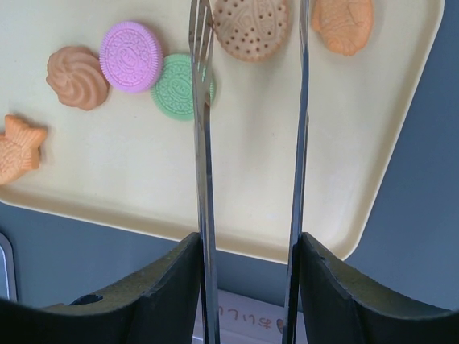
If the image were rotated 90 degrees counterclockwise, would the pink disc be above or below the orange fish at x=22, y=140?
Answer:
above
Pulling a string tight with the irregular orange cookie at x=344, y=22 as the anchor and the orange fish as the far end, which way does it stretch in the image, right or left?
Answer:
left
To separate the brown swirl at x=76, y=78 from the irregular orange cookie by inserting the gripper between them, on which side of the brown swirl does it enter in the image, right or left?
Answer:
right
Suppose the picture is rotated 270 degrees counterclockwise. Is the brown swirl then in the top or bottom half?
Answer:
top
